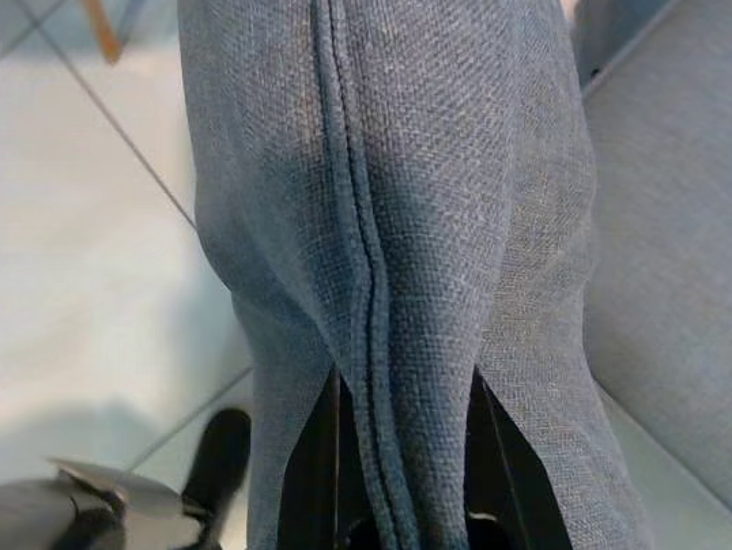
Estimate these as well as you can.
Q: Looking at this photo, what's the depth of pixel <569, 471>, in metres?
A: ~0.123 m
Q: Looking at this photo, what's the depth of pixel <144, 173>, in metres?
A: ~0.743 m
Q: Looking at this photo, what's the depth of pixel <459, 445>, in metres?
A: ~0.070 m
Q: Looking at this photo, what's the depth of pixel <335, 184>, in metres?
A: ~0.075 m
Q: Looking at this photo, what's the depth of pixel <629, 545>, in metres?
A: ~0.121 m
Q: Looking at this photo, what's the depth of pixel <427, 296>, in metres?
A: ~0.070 m
